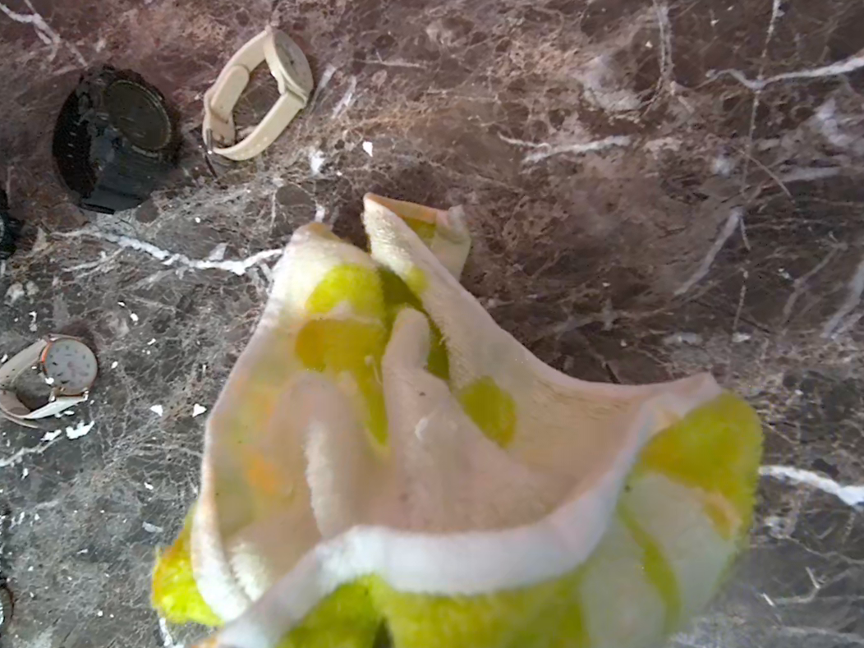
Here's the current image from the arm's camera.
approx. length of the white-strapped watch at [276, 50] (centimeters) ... 7.1
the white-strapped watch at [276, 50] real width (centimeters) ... 4.9
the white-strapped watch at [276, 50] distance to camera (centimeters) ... 27.8
